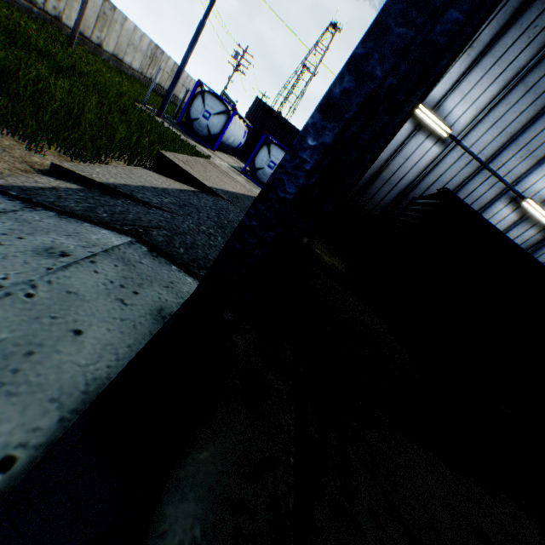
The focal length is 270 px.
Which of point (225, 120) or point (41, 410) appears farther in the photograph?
point (225, 120)

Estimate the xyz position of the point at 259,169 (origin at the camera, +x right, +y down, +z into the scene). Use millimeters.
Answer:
(-889, -6965, 18344)

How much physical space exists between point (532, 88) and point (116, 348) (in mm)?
14184

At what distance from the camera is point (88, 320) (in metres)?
1.84

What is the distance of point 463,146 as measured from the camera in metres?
10.3

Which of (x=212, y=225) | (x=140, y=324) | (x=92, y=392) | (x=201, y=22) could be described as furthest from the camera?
(x=201, y=22)

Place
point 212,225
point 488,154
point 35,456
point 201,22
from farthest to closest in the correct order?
point 201,22 > point 488,154 > point 212,225 > point 35,456

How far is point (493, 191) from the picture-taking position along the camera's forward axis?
11047 millimetres

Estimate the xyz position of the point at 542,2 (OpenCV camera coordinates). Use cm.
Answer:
(824, -827, 834)

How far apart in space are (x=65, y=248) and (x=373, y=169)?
11.9 metres

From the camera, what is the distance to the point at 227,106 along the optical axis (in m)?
17.5

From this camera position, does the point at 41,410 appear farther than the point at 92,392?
No

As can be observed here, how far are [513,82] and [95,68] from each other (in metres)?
18.1

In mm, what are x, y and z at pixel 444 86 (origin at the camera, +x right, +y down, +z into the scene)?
(6195, -6684, 9789)

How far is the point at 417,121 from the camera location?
10461 mm

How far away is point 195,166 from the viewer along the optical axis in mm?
8109

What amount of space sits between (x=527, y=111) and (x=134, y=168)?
13061mm

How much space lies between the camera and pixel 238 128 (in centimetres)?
2044

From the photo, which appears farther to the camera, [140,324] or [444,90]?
[444,90]

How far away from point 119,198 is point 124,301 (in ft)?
9.04

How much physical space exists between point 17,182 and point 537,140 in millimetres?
14946

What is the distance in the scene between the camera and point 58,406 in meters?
1.35

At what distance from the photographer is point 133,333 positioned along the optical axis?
198cm
